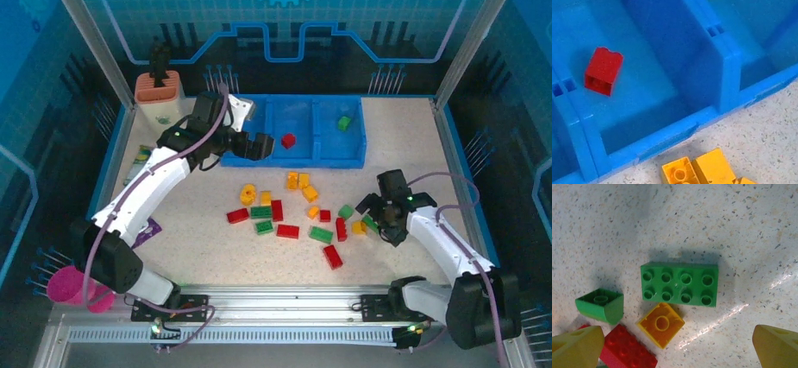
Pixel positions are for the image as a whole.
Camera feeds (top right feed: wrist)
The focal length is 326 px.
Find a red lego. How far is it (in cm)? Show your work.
Position in the image: (603, 70)
Endpoints: (594, 92), (610, 51)
Size in pixels = √((610 − 594)² + (92 − 51)²) = 44 px
Actual size ≈ 5.0 cm
Distance = focal length × actual size / size in pixels = 326 × 5.0 / 44 = 37.0 cm
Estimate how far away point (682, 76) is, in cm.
37.0
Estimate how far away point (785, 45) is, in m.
0.419
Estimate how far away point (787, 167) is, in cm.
40.5
